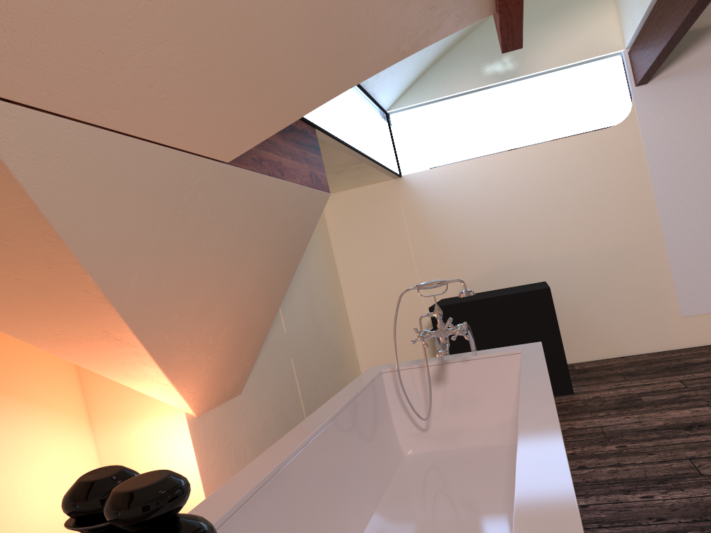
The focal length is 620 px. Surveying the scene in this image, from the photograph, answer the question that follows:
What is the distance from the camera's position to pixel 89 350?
2.22 meters

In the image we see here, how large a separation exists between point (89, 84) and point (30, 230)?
0.40 metres

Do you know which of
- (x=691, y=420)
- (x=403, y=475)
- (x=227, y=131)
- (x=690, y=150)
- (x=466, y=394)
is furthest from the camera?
(x=690, y=150)

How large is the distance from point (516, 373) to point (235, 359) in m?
1.41

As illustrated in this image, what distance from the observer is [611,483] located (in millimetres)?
2698

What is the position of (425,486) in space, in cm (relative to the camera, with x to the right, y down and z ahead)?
(26, 72, 227)

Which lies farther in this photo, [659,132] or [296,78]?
[659,132]

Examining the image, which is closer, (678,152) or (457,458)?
(457,458)

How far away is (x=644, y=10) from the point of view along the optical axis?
432cm

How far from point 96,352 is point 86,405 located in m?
1.03

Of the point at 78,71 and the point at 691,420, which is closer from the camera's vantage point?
the point at 78,71

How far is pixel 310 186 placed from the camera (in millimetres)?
2980

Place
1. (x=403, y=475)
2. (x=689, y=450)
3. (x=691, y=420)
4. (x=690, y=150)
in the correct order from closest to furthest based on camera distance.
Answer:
(x=403, y=475) → (x=689, y=450) → (x=691, y=420) → (x=690, y=150)

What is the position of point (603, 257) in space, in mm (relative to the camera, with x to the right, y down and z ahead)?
(2108, -289, 5224)

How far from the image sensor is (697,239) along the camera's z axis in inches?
198

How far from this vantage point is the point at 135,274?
192 cm

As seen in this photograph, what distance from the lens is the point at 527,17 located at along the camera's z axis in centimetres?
531

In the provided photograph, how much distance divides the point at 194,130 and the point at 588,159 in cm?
425

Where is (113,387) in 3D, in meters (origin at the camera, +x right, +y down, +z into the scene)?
(-1.20, 0.48, 3.06)

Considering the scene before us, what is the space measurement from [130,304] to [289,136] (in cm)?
123

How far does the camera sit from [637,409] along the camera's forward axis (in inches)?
145

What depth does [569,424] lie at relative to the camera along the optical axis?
3646 millimetres

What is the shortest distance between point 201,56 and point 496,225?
422cm
